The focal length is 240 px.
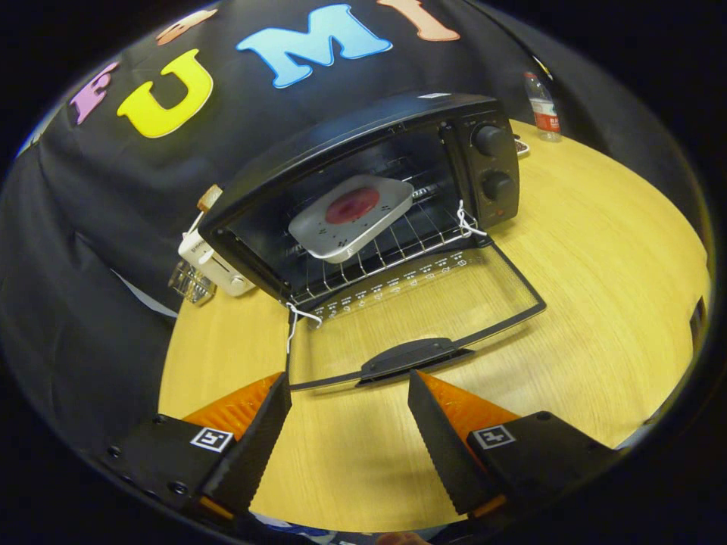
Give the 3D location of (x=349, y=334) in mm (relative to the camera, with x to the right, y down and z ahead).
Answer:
(-15, 79, 264)

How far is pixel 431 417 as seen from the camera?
92 mm

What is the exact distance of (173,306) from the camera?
0.692 m

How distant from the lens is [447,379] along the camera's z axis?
188mm

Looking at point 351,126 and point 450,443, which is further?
point 351,126

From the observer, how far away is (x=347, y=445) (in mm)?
167

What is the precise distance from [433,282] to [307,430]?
0.762 ft

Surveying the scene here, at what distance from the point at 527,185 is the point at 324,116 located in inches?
19.37

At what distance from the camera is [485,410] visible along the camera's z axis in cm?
8.2

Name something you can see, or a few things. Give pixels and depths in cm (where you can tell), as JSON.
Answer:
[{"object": "wooden table", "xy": [603, 288]}, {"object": "white toaster", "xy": [212, 261], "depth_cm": 32.6}, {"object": "black toaster oven", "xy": [384, 144]}, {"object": "red label", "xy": [548, 123]}, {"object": "white square plate", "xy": [352, 216], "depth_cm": 28.2}]

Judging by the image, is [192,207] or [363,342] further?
[192,207]

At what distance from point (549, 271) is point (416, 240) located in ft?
0.534

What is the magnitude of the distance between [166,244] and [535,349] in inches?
35.17

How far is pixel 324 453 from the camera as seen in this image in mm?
164

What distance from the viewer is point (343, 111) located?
1.581 feet

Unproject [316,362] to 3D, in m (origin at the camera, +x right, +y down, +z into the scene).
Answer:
(-0.052, 0.115, 0.252)

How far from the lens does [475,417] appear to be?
78 millimetres

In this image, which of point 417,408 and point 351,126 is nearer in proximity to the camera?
point 417,408
